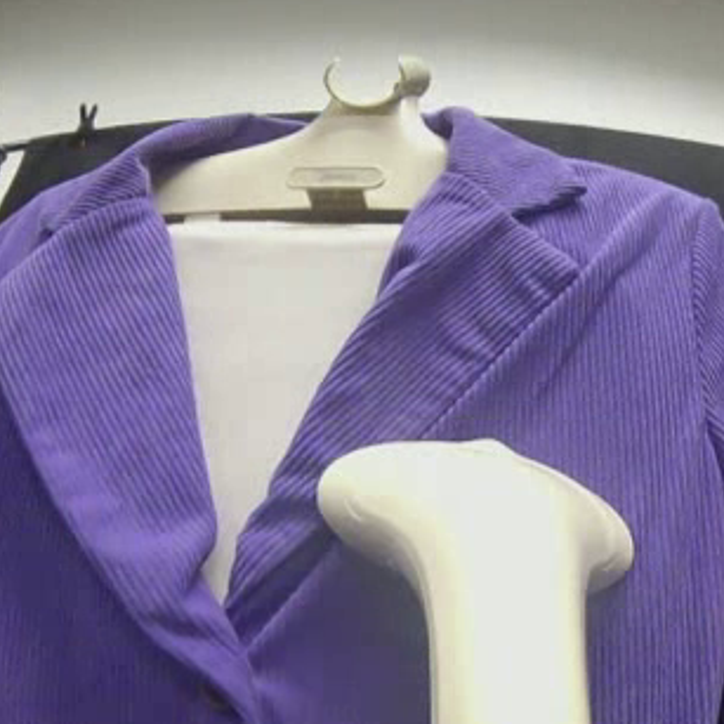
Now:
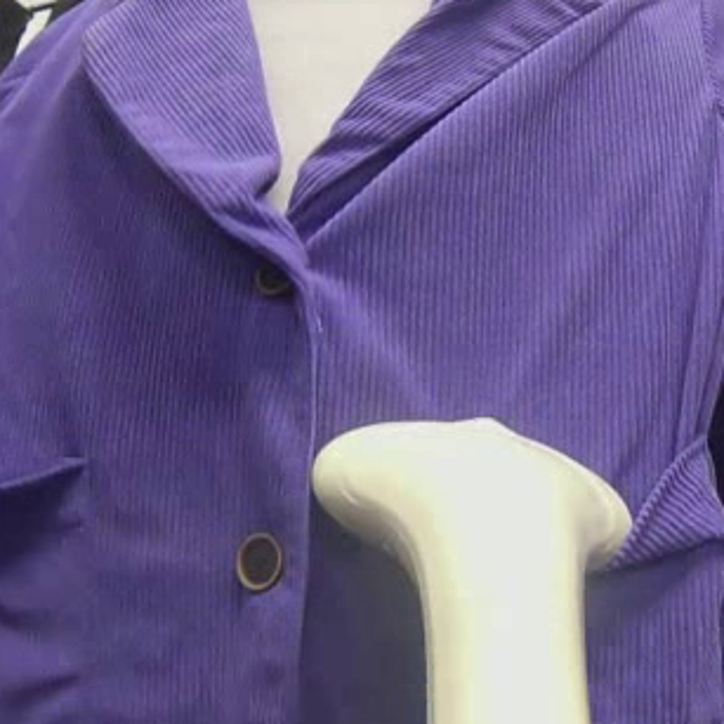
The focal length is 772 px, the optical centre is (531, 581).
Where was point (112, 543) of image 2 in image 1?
out of view
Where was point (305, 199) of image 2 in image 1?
[244, 588]
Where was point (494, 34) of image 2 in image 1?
[452, 333]
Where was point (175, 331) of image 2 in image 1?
out of view
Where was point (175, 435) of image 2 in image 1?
out of view
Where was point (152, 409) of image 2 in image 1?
out of view
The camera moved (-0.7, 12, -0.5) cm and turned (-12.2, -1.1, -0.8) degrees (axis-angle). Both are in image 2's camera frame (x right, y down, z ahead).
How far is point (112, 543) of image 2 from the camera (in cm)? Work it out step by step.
Same point in image 1: out of view, so can't triangulate
Depth ≈ 28.1 cm
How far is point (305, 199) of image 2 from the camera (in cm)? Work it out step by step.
Same point in image 1: (244, 588)
Lens distortion: too large to triangulate
Depth ≈ 27.2 cm
